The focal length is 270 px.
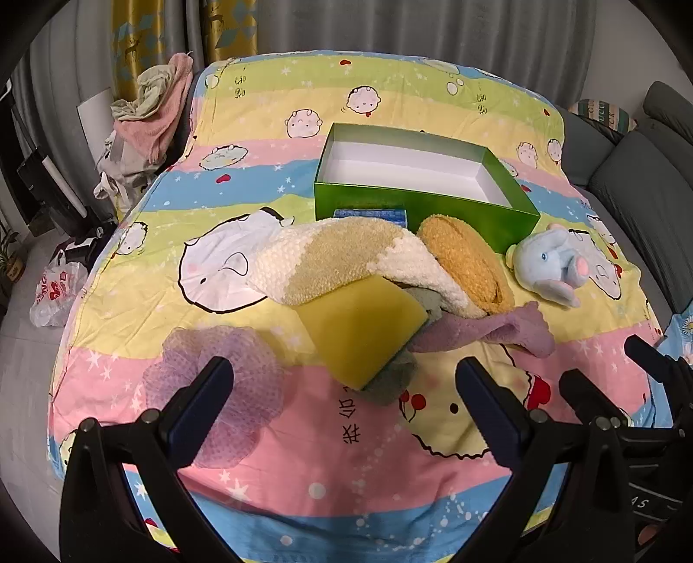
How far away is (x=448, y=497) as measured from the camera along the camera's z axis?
0.131m

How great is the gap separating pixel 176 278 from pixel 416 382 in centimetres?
27.4

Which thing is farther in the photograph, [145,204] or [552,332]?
[145,204]

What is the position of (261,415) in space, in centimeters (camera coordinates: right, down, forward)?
(-6.3, 9.7, 17.0)

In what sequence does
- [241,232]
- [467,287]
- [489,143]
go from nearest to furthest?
[467,287]
[241,232]
[489,143]

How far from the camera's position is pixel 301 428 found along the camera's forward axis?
177mm

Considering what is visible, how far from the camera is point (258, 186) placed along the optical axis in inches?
14.79

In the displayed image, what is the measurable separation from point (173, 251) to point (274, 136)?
350 millimetres

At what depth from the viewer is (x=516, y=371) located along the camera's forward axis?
19.5 cm

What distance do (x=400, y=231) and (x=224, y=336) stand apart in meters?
0.155

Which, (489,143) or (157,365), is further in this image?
(489,143)

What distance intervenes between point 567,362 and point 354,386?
240 mm

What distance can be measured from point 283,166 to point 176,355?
1.157 ft

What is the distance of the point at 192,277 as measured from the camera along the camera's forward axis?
0.262m

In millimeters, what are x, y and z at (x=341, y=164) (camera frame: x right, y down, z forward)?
(-11, -198, 411)

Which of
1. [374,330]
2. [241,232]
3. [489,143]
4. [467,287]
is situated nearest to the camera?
[374,330]

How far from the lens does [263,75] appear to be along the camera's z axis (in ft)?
1.412

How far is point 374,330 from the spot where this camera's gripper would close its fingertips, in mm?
32

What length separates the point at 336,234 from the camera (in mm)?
193

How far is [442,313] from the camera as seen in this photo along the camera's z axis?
0.646 feet

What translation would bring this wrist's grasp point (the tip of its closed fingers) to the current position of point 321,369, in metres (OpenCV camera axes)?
(-0.022, 0.036, 0.081)

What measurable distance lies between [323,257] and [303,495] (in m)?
0.175

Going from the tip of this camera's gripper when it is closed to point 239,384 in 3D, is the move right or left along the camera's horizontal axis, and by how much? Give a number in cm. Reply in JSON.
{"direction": "left", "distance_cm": 7.7}

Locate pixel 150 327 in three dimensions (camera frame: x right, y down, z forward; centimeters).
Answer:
(-20.5, 4.5, 21.8)

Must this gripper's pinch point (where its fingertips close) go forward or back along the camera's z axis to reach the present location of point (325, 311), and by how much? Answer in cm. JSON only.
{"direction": "forward", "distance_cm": 4.9}

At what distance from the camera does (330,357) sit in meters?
0.164
